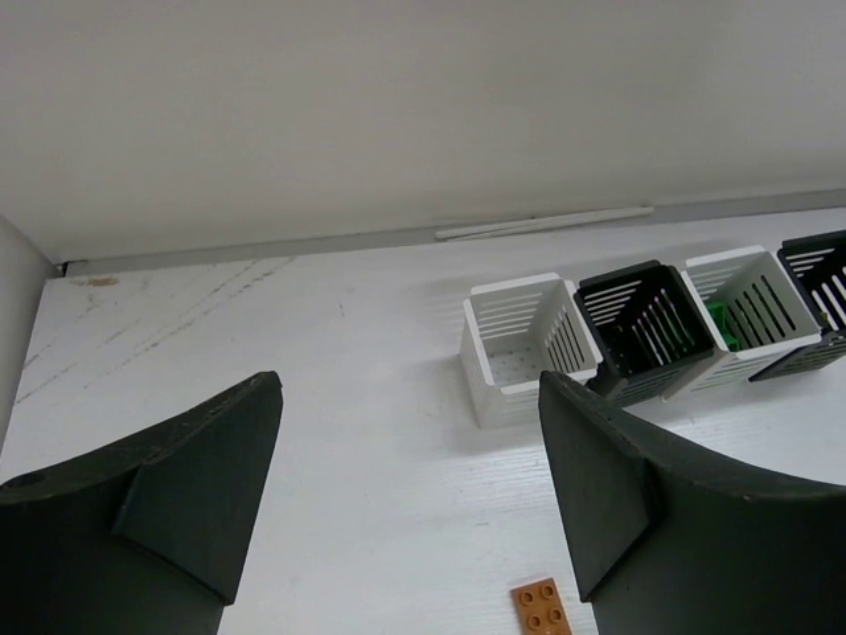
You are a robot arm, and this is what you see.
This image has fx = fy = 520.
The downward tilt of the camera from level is 62°.
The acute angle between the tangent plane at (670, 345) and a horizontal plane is 89°.
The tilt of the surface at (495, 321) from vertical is 0°.
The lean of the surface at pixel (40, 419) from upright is 90°.
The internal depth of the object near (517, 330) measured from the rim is 0.105 m.
